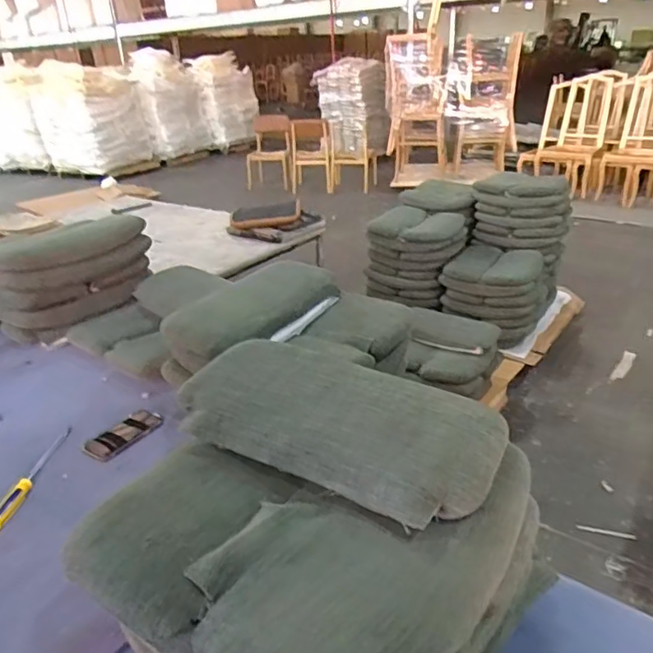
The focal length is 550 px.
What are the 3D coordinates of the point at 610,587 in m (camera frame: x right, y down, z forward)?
(0.920, 0.845, 1.781)

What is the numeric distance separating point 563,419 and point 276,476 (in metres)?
2.06

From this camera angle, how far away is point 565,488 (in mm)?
2044

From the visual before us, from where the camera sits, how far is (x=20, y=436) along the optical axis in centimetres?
121.0

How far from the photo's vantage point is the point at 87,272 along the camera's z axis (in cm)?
156.9

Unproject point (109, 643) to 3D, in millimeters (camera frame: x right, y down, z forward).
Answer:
(-315, 461, 800)

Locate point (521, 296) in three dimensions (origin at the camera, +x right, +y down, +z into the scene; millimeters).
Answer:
(944, -146, 2671)

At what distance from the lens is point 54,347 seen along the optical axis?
158.2 cm

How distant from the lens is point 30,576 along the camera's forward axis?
86.6 centimetres

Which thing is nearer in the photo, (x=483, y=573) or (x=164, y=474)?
(x=483, y=573)

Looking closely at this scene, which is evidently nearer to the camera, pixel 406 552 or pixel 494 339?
pixel 406 552

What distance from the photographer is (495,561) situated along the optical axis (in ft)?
1.94

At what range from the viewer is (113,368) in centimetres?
139.1

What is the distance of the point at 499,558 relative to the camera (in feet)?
1.96

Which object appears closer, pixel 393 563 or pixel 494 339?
pixel 393 563

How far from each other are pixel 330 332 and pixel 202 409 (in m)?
0.49

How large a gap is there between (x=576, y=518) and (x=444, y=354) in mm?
754

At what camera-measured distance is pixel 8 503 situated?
1014 millimetres

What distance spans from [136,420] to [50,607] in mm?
480

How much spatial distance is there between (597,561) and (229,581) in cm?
169.8

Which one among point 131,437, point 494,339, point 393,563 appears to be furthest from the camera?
point 494,339

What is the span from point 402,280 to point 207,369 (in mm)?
2209

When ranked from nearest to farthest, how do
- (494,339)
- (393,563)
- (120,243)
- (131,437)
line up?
(393,563) < (131,437) < (120,243) < (494,339)
